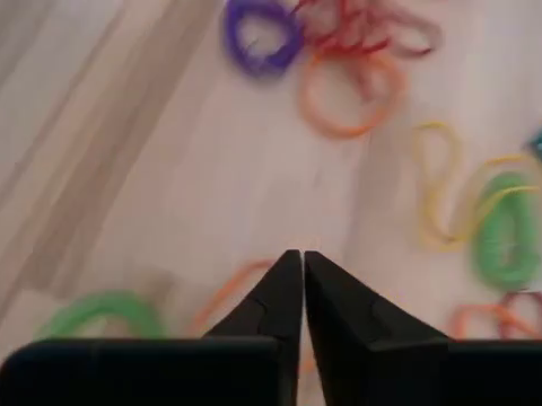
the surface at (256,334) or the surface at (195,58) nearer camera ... The surface at (256,334)
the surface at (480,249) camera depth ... 188 mm
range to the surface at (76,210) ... 178 mm
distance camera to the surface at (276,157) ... 196 mm
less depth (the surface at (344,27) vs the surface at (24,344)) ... The surface at (24,344)
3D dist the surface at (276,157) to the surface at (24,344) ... 145 mm
